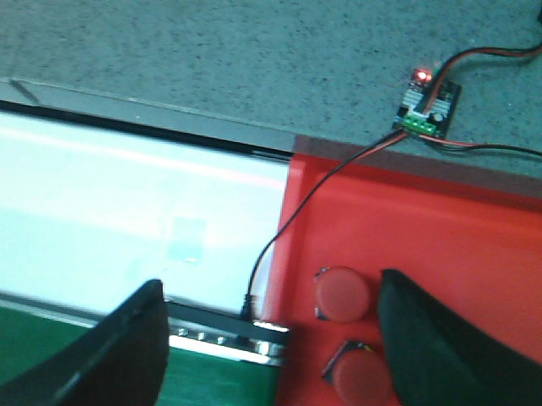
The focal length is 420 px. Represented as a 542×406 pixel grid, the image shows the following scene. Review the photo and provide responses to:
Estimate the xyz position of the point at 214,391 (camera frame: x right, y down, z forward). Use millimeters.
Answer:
(-35, 128, 271)

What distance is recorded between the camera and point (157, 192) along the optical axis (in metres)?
0.384

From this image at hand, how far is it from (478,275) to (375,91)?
0.590ft

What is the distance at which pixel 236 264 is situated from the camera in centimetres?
36.1

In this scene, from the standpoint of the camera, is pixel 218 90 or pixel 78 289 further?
pixel 78 289

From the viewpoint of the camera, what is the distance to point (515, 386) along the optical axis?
0.208 feet

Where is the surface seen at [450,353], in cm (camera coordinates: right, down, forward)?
(3.2, 2.8, 7.5)

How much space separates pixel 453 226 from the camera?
0.362 m

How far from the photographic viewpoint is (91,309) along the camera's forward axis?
1.174 ft

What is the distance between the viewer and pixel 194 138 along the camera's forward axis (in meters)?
0.398

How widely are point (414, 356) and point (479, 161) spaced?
225 mm

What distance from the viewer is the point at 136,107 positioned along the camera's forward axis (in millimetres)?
315

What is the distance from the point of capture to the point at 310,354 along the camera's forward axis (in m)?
0.337

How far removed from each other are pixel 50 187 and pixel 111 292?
0.117 m

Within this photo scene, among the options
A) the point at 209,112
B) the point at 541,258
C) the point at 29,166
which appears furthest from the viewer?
the point at 29,166

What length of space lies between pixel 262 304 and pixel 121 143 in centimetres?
20.2

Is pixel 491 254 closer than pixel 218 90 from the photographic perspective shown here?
No

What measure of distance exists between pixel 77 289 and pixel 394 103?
30.0 centimetres

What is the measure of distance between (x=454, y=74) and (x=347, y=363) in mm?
209

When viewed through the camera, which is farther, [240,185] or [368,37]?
[240,185]

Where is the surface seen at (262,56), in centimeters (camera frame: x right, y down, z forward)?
(-0.4, -10.1, 30.9)

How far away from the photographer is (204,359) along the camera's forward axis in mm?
276

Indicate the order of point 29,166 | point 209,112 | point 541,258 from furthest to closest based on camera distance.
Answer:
point 29,166 > point 541,258 > point 209,112
